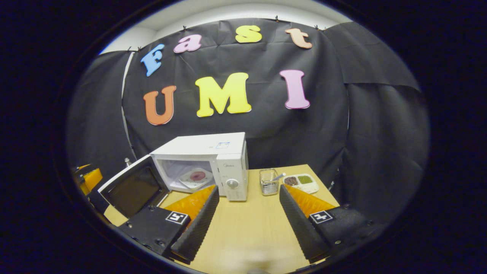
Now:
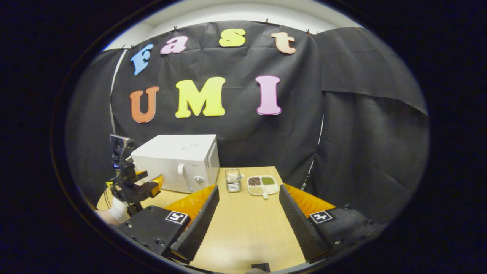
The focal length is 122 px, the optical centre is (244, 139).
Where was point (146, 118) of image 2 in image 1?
[163, 120]
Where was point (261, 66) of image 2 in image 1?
[282, 60]
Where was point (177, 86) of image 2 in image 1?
[197, 83]
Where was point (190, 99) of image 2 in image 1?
[212, 97]
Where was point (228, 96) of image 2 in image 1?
[253, 92]
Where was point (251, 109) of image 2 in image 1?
[279, 104]
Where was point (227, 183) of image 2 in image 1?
[261, 186]
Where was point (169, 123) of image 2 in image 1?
[190, 123]
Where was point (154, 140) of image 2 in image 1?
[175, 141]
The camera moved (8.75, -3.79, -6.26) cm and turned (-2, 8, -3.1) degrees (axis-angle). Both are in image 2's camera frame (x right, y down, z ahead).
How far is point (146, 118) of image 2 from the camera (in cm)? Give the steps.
Same point in image 1: (163, 120)
Lens distortion: too large to triangulate
Estimated depth ≈ 71.0 cm
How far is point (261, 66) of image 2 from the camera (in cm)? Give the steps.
Same point in image 1: (282, 60)
Lens distortion: too large to triangulate
Estimated depth ≈ 71.3 cm
